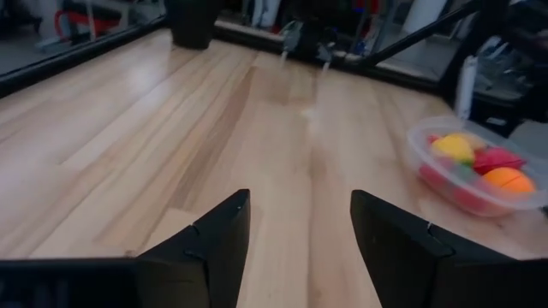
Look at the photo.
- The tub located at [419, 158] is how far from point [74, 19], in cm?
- About 305.5 cm, straight-line.
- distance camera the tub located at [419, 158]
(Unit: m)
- Roughly 0.394 m from the viewpoint.
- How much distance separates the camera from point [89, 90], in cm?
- 39.2 cm from the camera.
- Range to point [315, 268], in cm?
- I'd say 24.4 cm.
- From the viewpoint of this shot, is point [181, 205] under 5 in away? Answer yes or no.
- no
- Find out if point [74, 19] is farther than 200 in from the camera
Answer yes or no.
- no
